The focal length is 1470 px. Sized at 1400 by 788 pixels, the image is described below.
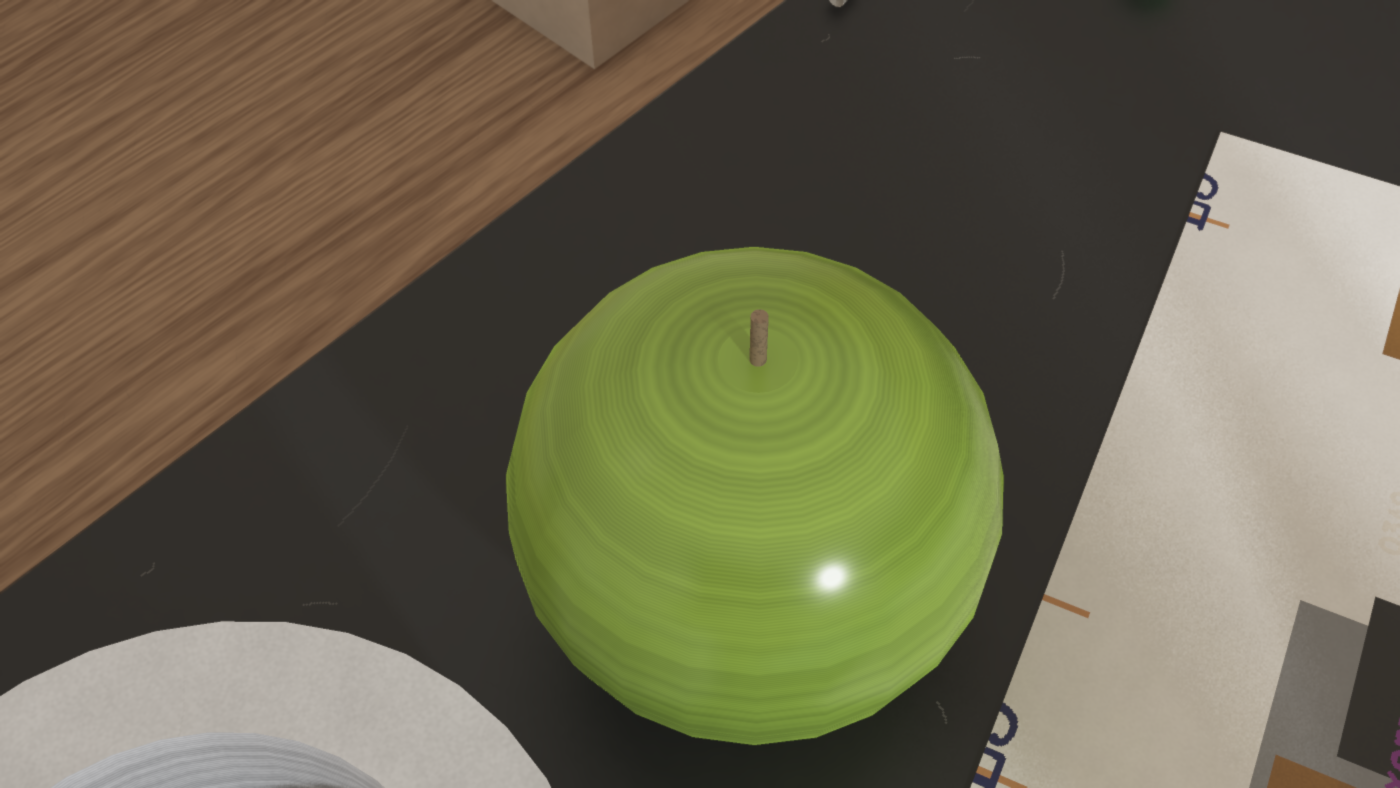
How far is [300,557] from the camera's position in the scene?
0.913 feet

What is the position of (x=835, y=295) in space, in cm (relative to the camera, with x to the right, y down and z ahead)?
(2.1, -1.5, 22.2)

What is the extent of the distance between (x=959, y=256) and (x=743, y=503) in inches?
5.25

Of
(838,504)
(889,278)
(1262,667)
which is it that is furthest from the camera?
(889,278)

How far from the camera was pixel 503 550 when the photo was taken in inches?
10.96

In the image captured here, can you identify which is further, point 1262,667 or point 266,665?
point 1262,667

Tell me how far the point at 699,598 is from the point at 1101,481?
0.369 feet

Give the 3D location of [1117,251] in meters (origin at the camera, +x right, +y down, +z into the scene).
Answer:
(0.091, -0.031, 0.318)

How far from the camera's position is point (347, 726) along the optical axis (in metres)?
0.208

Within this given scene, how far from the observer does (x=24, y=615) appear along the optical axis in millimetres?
272

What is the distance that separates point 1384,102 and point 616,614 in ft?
0.783

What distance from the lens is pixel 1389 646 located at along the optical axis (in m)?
0.264

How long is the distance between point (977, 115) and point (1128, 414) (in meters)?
0.087

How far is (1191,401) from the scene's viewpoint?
29.5 cm

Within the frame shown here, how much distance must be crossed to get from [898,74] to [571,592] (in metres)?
0.184

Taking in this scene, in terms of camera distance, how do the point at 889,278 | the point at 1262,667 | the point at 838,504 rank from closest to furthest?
the point at 838,504
the point at 1262,667
the point at 889,278

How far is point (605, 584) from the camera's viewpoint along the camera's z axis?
0.211m

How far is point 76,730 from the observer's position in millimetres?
208

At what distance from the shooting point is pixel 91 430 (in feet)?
4.568

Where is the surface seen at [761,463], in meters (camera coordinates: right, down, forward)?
(0.009, 0.010, 0.204)

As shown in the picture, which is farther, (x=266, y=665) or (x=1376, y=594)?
(x=1376, y=594)
